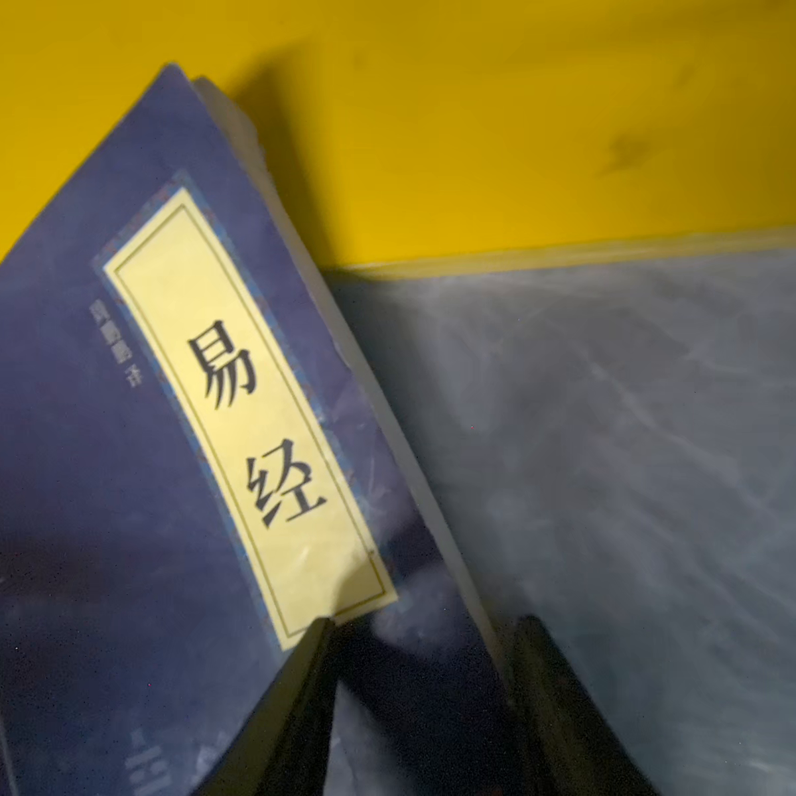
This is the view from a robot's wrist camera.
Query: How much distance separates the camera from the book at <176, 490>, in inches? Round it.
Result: Maybe 4 in.
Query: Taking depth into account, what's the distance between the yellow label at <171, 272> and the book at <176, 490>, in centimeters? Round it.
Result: It's about 5 cm.
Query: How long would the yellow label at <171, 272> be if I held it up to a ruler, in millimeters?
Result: Estimated 94 mm.
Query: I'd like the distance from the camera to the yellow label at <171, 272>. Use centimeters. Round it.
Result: Roughly 10 cm.
